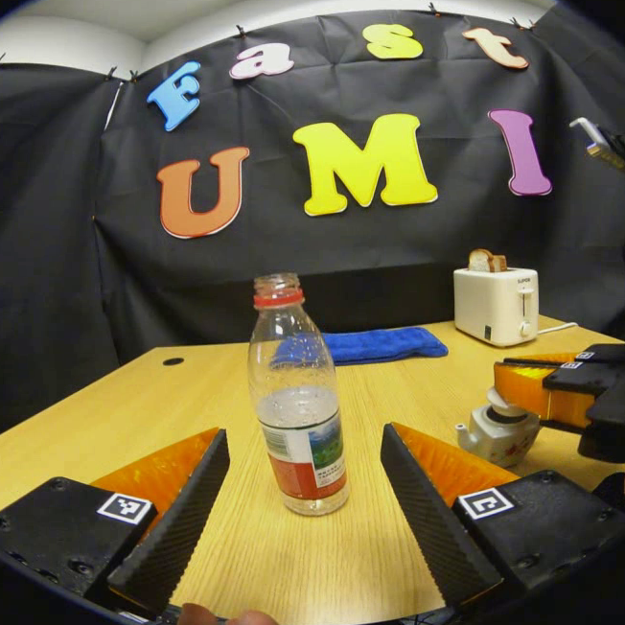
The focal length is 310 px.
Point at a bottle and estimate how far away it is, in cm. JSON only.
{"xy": [297, 398], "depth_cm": 16.6}
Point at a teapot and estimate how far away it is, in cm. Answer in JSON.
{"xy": [499, 432], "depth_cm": 17.7}
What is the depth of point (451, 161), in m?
0.635
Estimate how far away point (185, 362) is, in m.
0.613
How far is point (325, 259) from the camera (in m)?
0.713
